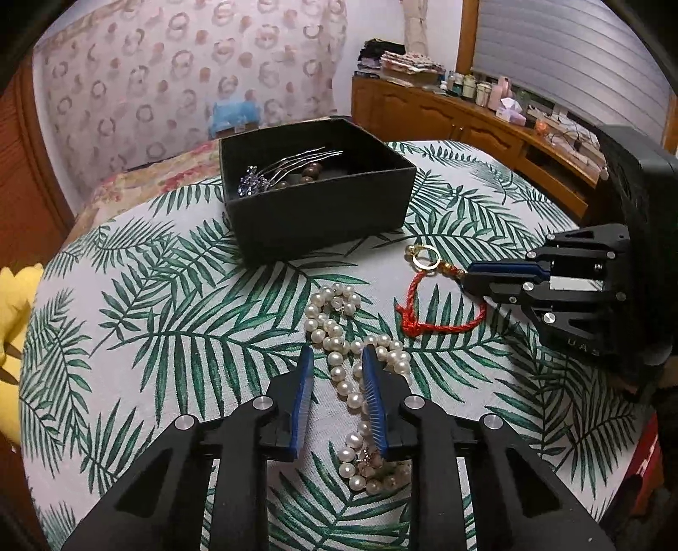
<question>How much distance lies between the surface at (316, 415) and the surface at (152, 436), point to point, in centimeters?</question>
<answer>Straight-line distance, the surface at (316, 415) to the surface at (152, 436): 9.5 centimetres.</answer>
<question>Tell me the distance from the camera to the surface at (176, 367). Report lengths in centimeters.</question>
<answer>The estimated depth of the surface at (176, 367) from the camera is 12.6 centimetres.</answer>
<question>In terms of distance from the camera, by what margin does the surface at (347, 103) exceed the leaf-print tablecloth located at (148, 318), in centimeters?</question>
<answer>The surface at (347, 103) is farther from the camera than the leaf-print tablecloth located at (148, 318) by 165.3 centimetres.</answer>
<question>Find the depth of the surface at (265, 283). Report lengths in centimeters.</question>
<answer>The surface at (265, 283) appears at a camera distance of 16.6 centimetres.</answer>
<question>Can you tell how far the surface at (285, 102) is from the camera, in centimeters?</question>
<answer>The range from the camera to the surface at (285, 102) is 158.0 centimetres.</answer>
